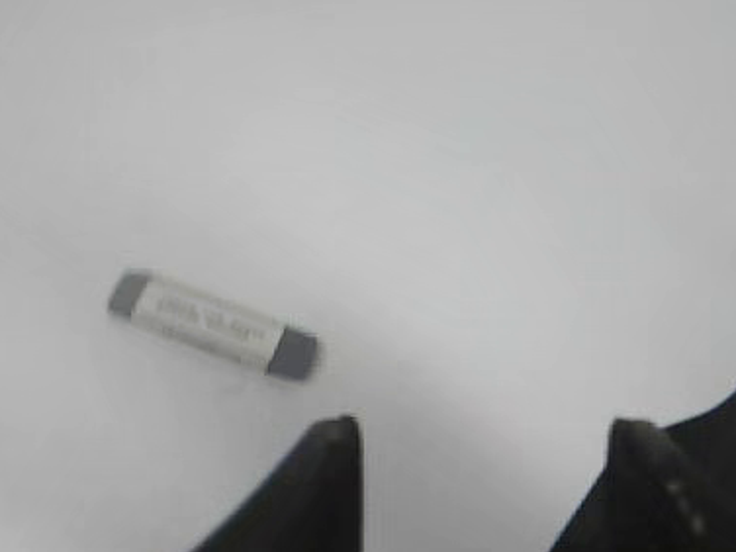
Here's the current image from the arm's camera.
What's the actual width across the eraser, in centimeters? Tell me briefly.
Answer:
The width of the eraser is 1.7 centimeters.
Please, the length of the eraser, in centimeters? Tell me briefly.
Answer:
The longest visible dimension of the eraser is 6.6 centimeters.
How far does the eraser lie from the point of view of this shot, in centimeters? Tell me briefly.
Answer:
The eraser lies at roughly 29.7 centimeters from the camera.
